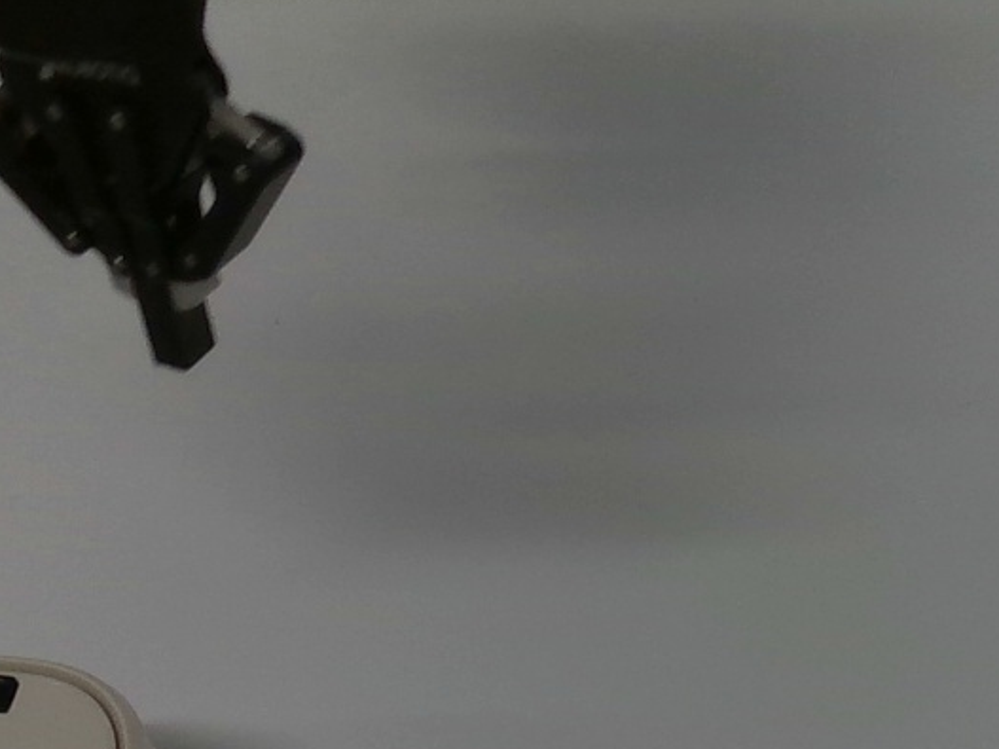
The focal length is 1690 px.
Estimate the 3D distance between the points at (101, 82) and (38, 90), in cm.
2.8
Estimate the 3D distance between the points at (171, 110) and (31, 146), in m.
0.08
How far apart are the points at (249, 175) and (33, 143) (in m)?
0.10
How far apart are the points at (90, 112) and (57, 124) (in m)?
0.01
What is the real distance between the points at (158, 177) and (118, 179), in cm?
1.3
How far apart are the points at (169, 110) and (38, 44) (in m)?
0.04
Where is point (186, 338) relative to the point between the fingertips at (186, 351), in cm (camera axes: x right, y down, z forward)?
0.4, -0.3, -1.5
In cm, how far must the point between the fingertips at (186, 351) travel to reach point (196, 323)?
2.4
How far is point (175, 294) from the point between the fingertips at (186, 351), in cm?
3.2
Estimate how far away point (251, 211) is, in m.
0.56
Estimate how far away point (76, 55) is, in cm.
52.0
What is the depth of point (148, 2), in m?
0.52
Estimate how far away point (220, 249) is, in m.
0.58
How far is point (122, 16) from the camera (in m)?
0.52
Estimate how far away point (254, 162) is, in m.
0.55
